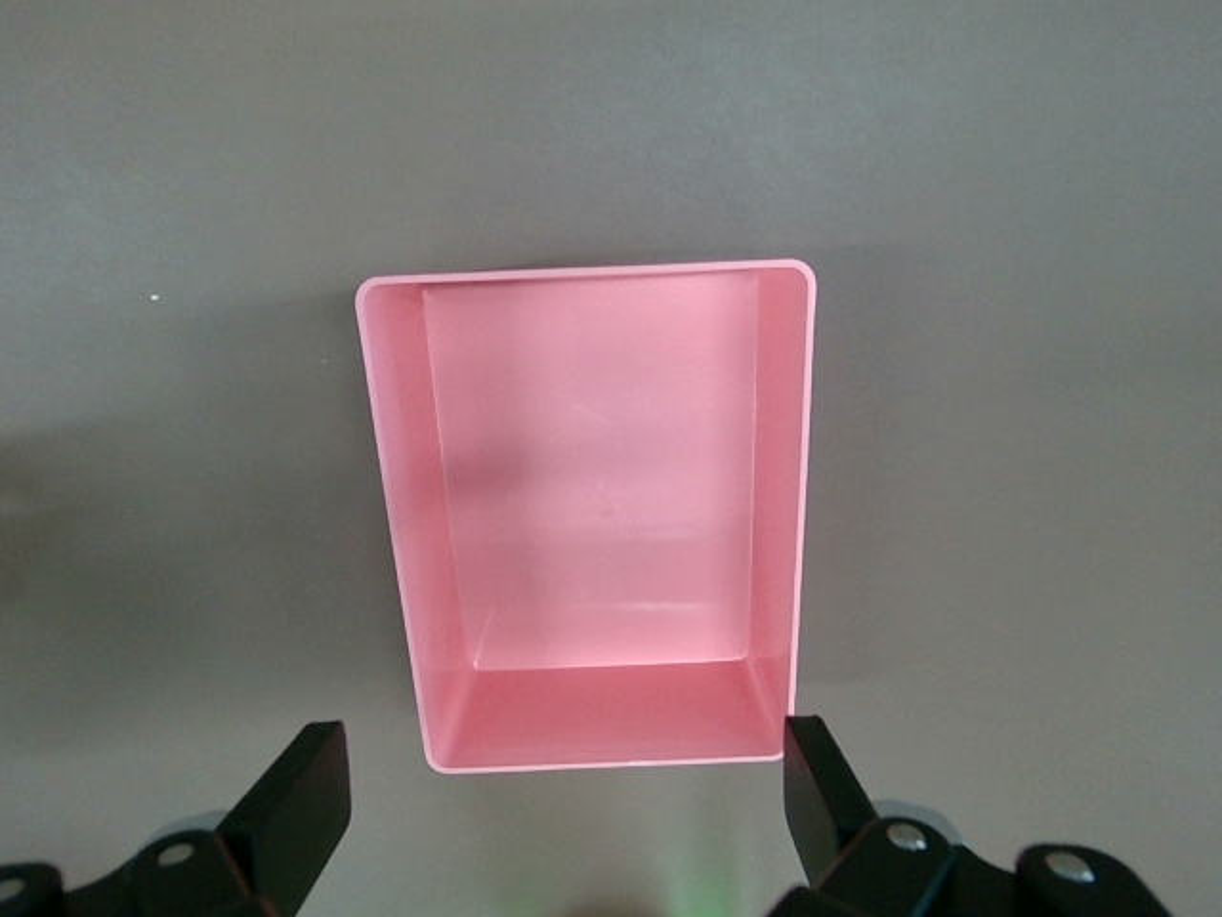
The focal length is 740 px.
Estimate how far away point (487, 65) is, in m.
0.44
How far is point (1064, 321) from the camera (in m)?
0.49
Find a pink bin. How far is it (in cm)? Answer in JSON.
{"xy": [592, 428], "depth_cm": 51.4}
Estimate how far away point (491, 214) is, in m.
0.47
